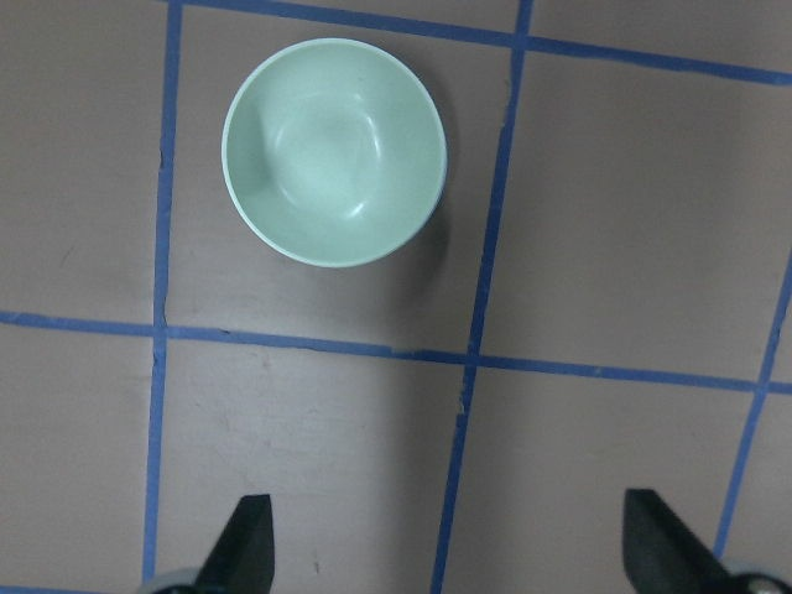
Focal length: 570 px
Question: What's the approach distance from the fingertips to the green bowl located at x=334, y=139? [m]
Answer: 0.26

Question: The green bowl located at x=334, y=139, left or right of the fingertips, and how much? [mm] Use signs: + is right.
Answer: -60

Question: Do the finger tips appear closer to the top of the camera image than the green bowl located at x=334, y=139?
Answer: no

